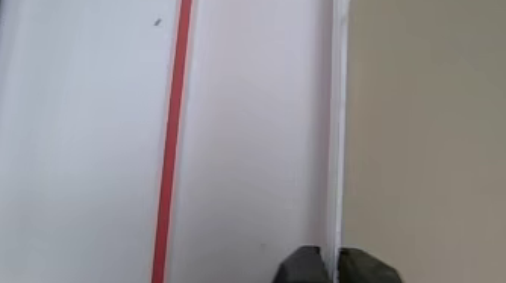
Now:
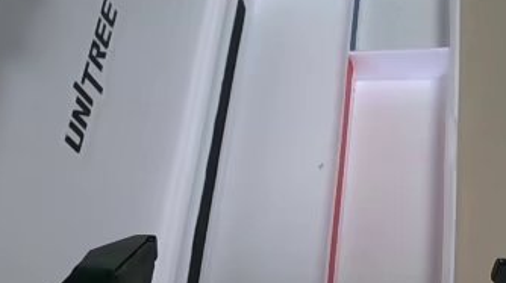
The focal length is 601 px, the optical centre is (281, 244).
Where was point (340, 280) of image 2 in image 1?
[183, 184]
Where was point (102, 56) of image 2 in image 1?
out of view
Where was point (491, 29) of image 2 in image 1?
out of view
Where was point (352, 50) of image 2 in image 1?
out of view
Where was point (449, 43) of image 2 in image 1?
out of view
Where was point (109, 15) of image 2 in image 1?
out of view
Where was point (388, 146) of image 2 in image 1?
out of view
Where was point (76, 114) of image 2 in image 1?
out of view
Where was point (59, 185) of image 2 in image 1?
out of view
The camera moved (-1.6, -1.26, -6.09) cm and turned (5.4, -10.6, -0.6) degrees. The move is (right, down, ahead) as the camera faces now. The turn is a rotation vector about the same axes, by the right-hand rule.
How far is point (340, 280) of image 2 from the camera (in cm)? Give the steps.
In image 1: (183, 184)
Lens distortion: small
With the camera's turn undone = (183, 184) rotated by (-5.4, 10.6, 0.6) degrees = (296, 241)
Parallax in x = 296 - 340 = -44 px
Pixels from centre = 296 - 281 = 15 px
Depth = (focal length * move right - pixels from centre * move ahead) / parallax = (601 * (-1.6) - 15 * (-6.09)) / (-44) = (-961.6 - (-91.35)) / (-44) = -870.25 / (-44) = 19.8 cm
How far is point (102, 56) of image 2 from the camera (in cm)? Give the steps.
In image 1: out of view, so can't triangulate
Depth: about 19.0 cm
